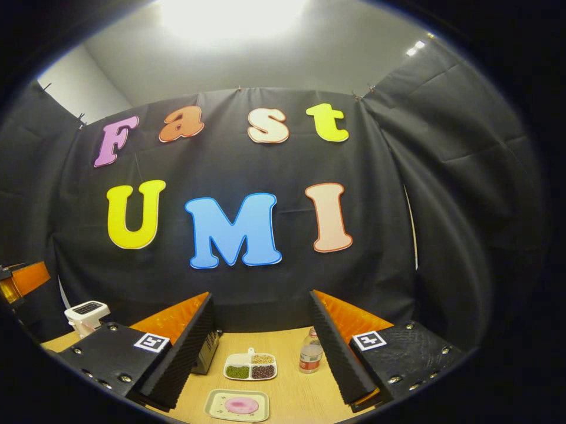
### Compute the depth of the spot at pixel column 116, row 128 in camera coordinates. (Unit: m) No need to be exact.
Estimated at 0.60 meters.

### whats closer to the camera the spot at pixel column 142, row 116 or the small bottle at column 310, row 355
The small bottle at column 310, row 355.

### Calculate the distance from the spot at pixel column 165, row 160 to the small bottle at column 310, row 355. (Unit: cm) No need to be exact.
About 91 centimeters apart.

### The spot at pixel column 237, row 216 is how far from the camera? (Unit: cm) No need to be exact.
64 centimeters.

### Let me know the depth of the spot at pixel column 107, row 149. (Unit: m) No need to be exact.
0.57 meters or so.

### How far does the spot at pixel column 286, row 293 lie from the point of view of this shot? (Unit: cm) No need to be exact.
Maybe 63 centimeters.

